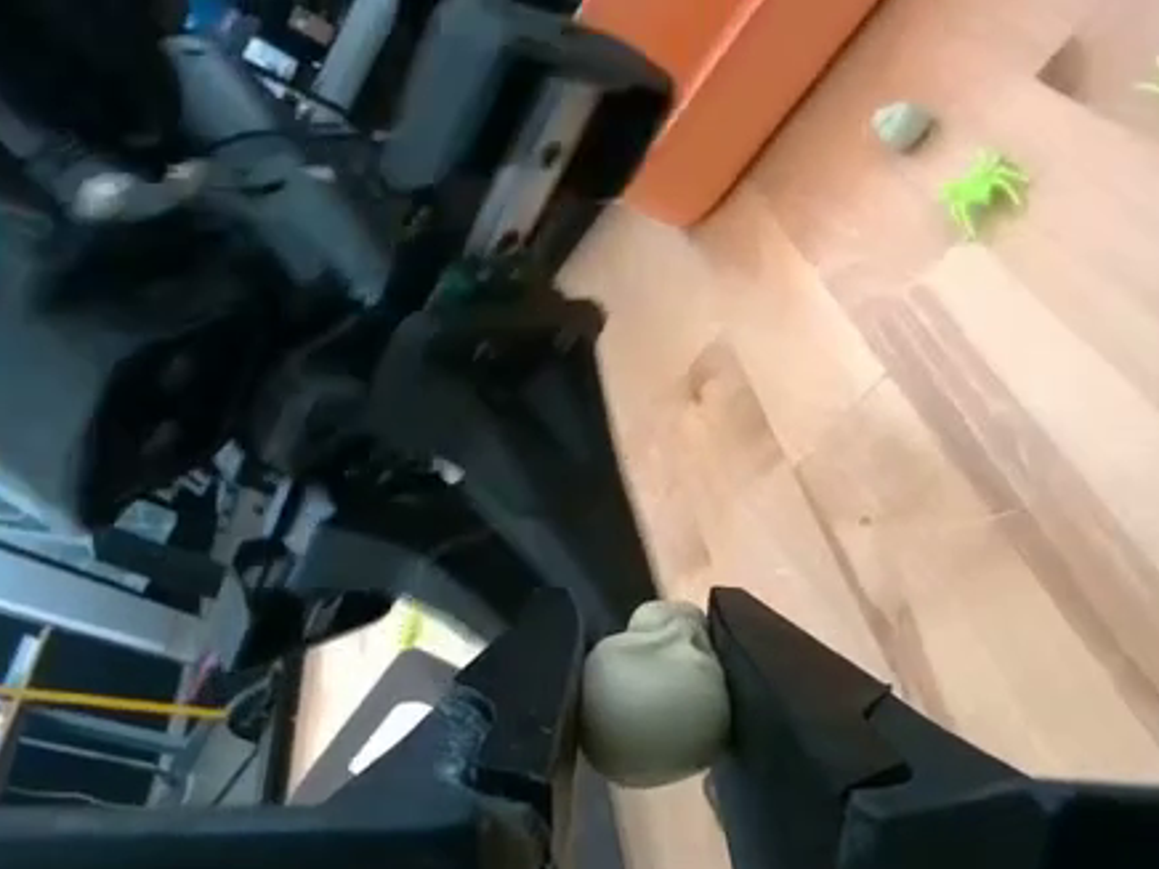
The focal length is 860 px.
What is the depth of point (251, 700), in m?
0.721
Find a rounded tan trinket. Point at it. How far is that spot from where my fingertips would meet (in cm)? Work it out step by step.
Where the fingertips would meet: at (647, 628), depth: about 11.0 cm
Rounded tan trinket: at (647, 708), depth: about 8.5 cm
Ahead = object depth - fingertip depth = 8.5 - 11.0 = -2.5 cm
Right of the fingertips: about -0.2 cm
Down from the fingertips: about 0.4 cm
Total distance = sqrt(ahead^2 + right^2 + down^2) = sqrt((-2.5)^2 + (-0.2)^2 + 0.4^2) = 2.5 cm
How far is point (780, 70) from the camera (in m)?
0.385
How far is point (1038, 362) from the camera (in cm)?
24.0
